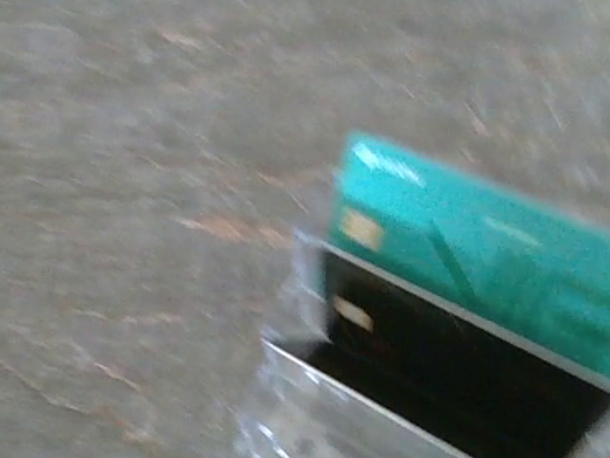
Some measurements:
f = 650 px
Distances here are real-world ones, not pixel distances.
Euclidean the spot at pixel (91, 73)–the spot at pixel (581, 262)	298 mm
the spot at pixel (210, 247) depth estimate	303 mm
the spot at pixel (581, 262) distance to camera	162 mm
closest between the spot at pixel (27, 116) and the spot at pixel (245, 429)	the spot at pixel (245, 429)
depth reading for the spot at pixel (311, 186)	311 mm
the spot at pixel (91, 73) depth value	371 mm
